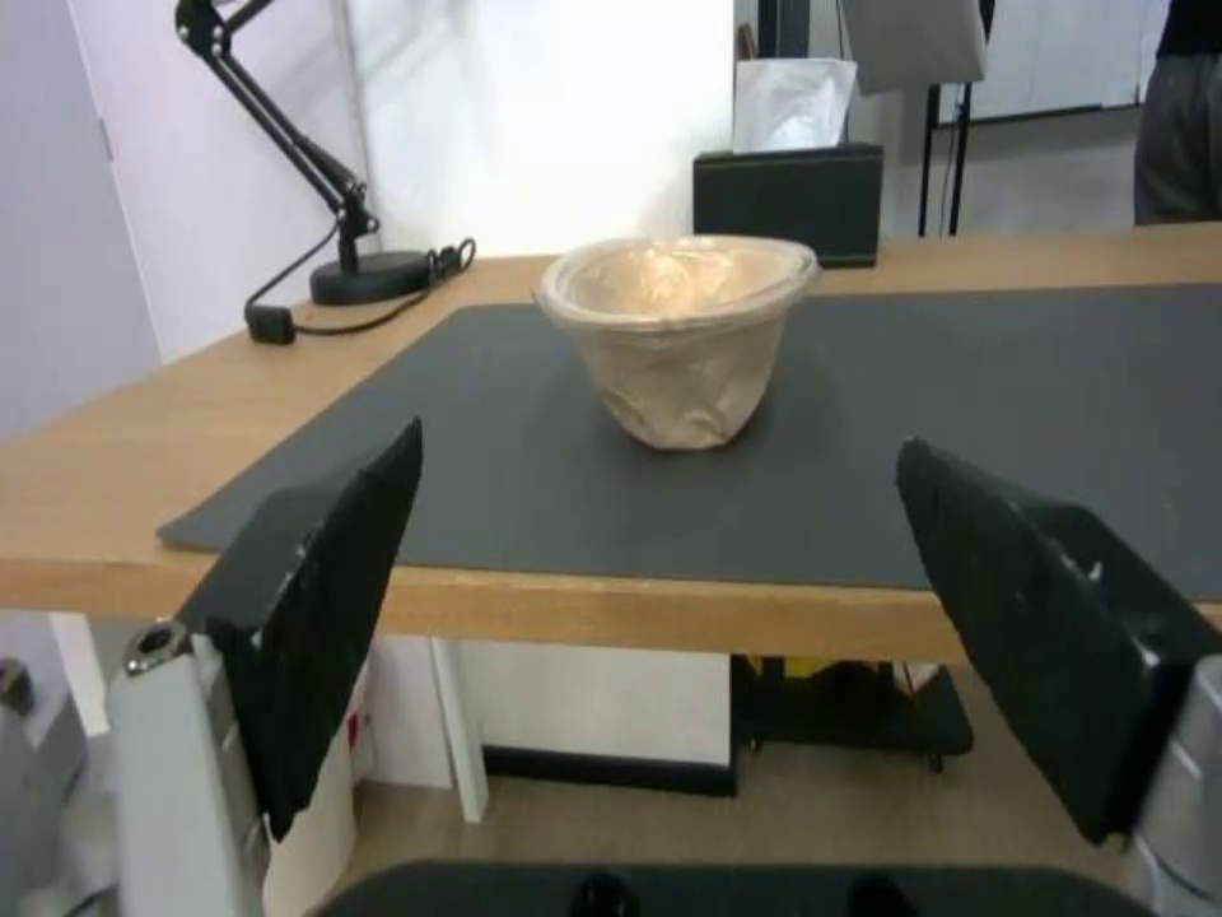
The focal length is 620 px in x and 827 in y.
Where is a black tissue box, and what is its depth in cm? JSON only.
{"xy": [816, 199], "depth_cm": 65.7}
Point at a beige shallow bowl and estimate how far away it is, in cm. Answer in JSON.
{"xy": [676, 322], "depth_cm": 26.0}
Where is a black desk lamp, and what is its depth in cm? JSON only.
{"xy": [358, 278], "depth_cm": 70.6}
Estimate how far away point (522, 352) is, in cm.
50.9
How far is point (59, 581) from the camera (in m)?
0.313
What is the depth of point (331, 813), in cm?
104.3
